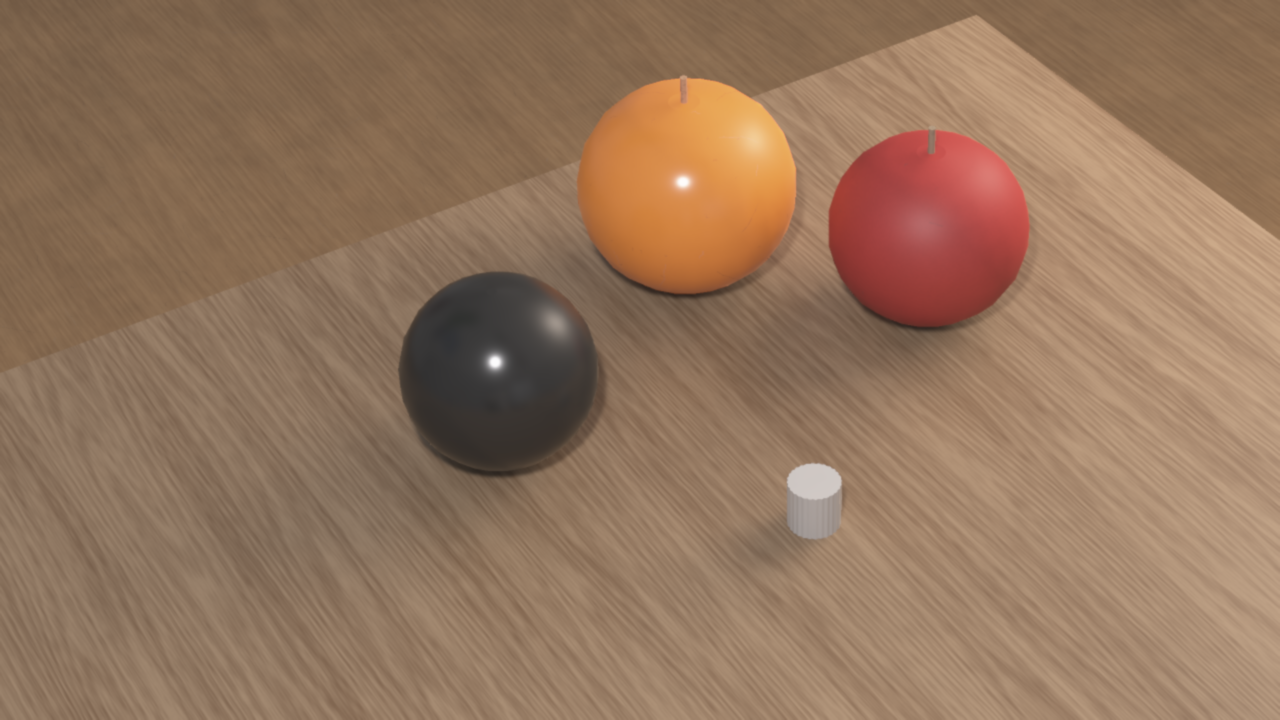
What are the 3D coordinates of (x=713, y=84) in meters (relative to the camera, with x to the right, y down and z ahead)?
(0.026, -0.099, 0.975)

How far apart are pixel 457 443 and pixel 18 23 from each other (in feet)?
5.435

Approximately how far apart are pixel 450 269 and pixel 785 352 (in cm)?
13.3

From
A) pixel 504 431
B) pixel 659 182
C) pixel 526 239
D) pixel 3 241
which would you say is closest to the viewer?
pixel 504 431

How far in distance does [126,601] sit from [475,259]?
8.13 inches

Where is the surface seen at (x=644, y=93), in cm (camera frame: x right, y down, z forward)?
(0.2, -9.5, 97.0)

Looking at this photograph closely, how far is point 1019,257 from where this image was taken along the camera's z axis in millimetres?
951

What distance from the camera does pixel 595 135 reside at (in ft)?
3.183

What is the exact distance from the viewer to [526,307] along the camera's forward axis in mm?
886

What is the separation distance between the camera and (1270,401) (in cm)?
93.6

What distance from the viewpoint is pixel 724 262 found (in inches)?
37.78

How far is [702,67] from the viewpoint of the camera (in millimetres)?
2343

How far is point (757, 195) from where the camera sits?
95.3cm

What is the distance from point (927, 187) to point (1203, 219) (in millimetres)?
141

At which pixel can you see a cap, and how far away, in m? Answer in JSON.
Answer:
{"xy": [814, 501], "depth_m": 0.880}

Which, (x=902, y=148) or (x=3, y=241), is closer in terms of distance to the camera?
(x=902, y=148)

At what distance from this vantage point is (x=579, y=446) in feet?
3.052

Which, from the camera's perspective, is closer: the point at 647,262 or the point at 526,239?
the point at 647,262
